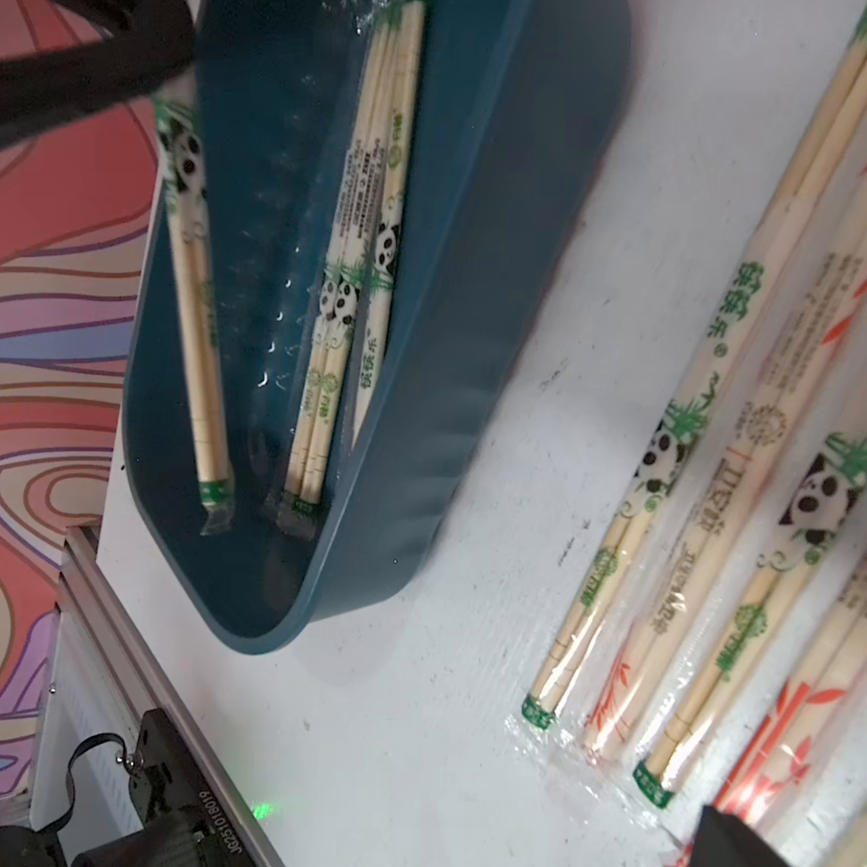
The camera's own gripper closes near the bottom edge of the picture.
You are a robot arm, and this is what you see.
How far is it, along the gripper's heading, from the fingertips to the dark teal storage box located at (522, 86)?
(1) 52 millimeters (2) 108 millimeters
2

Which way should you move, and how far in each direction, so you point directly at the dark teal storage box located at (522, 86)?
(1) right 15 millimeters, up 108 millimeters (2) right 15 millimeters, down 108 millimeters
1

